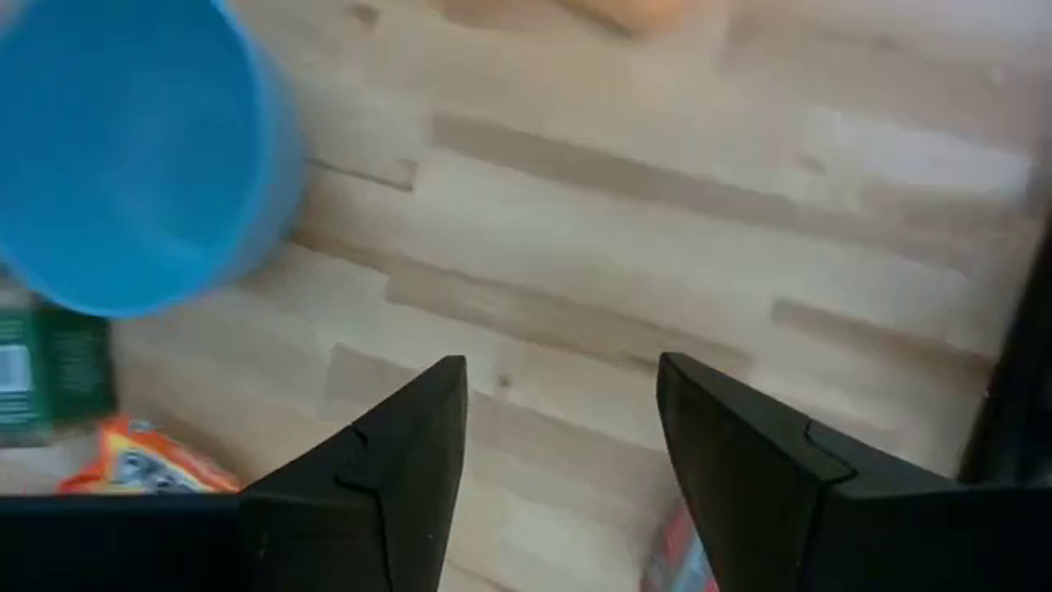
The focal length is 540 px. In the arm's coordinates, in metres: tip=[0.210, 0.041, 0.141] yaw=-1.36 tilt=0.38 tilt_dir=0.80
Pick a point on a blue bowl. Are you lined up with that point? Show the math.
Blue bowl: at (152, 142)
Where the gripper would land: (614, 315)
Gap right in the picture ≈ -0.245 m
Gap up in the picture ≈ 0.091 m
Picture right, in the arm's axes = (cos(yaw), sin(yaw)) = (cos(-1.36), sin(-1.36)) = (0.209, -0.978)
Picture up, in the arm's axes = (-sin(yaw), cos(yaw)) = (0.978, 0.209)
Move = gap right * picture right + gap up * picture up = -0.245 * (0.209, -0.978) + 0.091 * (0.978, 0.209) = (0.038, 0.259) m
New position = tip + move = (0.210, 0.041) + (0.038, 0.259) = (0.248, 0.300) m
Distance to move = sqrt(0.038^2 + 0.259^2) = 0.262 m
Lined up (within 0.02 m)? 0.262 >= 0.02, so no
